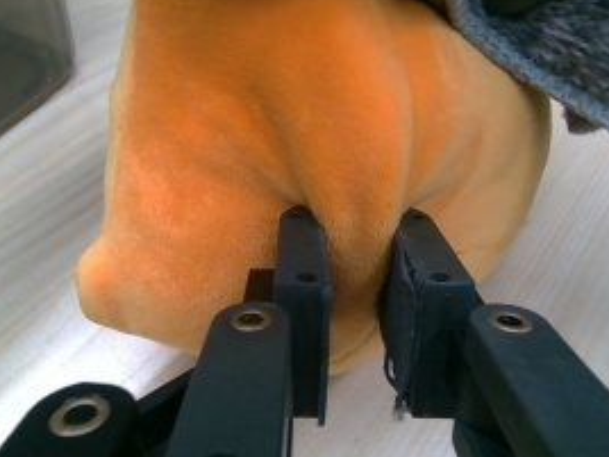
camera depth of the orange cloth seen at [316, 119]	3in
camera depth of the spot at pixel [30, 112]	9in
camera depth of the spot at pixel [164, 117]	4in
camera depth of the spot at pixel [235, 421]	2in
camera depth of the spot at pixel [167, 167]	4in
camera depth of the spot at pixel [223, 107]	4in
